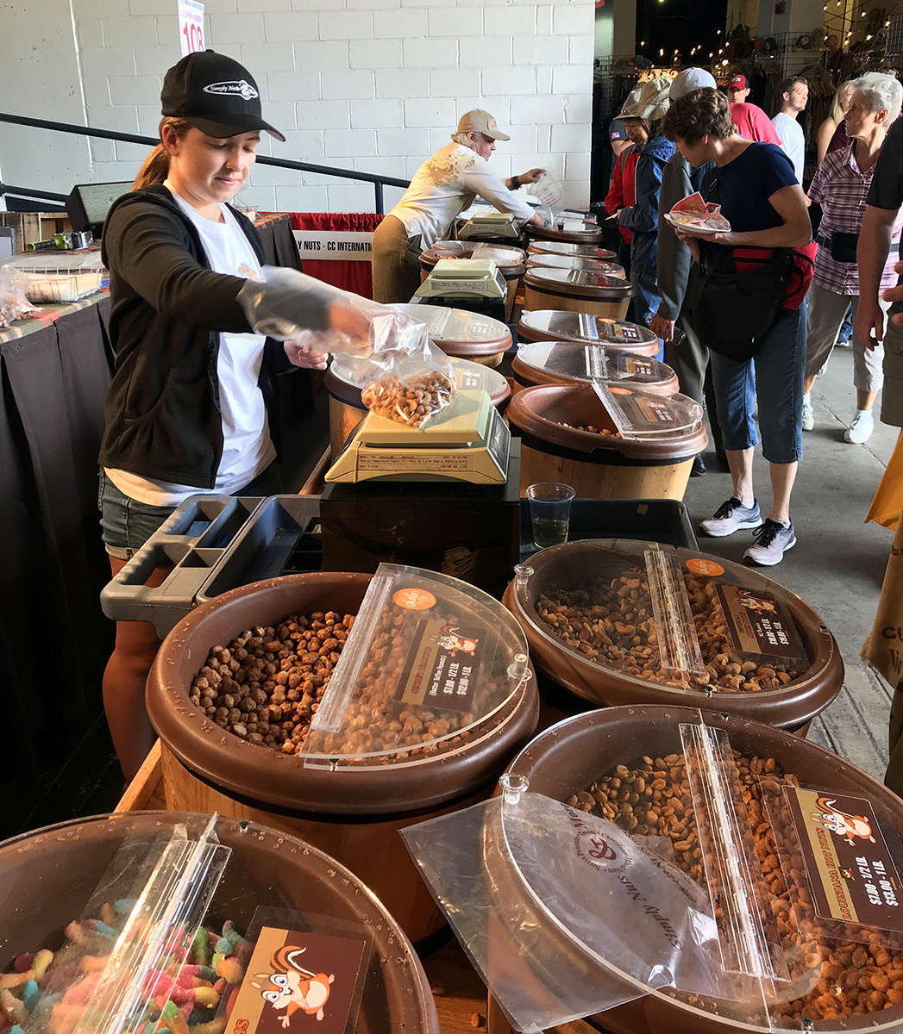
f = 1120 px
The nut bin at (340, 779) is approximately 0.48 metres in width.
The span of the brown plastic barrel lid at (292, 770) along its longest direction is 0.45 metres.
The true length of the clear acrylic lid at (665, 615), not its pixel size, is 0.48 metres.
